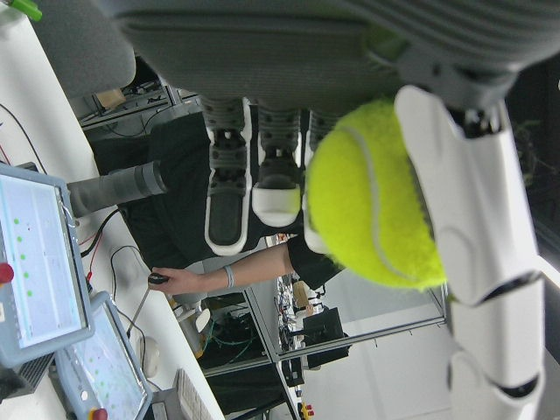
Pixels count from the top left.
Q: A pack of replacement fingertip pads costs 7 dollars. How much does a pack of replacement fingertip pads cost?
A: A pack of replacement fingertip pads costs 7 dollars.
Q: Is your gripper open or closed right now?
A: My gripper is partly closed, with its fingers around a tennis ball.
Q: Measure the straight-line distance from the point at (372,197) to the spot at (24,159). Use mm. Tell me briefly.
A: About 784 millimeters apart.
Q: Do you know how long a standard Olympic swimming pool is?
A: A standard Olympic swimming pool is 50 metres long.
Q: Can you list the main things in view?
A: Robotic fingers, a tennis ball, tablet-like screens, a person's arm, a white table, cables and metal frames
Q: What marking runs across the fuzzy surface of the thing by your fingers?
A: A pale curved seam line runs across it.
Q: depth from camera for the point at (372,197)
Use mm. Tell me briefly.
A: 106 millimeters or so.
